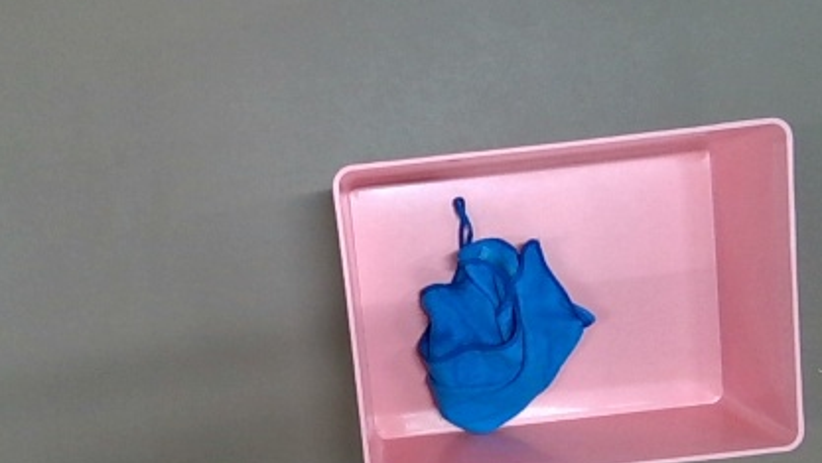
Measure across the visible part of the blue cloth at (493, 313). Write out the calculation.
Physical span ~ 15.9 cm
Edges: (439, 410), (535, 241)
Span in pixels = sqrt((535 - 439)**2 + (410 - 241)**2) = 194 px
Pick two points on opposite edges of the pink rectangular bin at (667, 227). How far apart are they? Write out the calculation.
Physical span ~ 33.3 cm
Edges: (351, 332), (796, 282)
Span in pixels = sqrt((796 - 351)**2 + (332 - 282)**2) = 448 px
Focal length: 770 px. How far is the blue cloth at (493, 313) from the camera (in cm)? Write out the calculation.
Depth = focal length * physical span / span in pixels = 770 * 15.9 / 194 = 63.1 cm
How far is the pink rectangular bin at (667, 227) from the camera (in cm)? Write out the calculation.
Depth = focal length * physical span / span in pixels = 770 * 33.3 / 448 = 57.2 cm
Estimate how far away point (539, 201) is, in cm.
62.9
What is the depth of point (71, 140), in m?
0.628
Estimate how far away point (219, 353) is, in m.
0.651
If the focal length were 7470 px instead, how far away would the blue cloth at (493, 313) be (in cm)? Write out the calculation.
Depth = focal length * physical span / span in pixels = 7470 * 15.9 / 194 = 612.2 cm
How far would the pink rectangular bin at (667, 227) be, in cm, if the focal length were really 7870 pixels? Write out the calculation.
Depth = focal length * physical span / span in pixels = 7870 * 33.3 / 448 = 585.0 cm
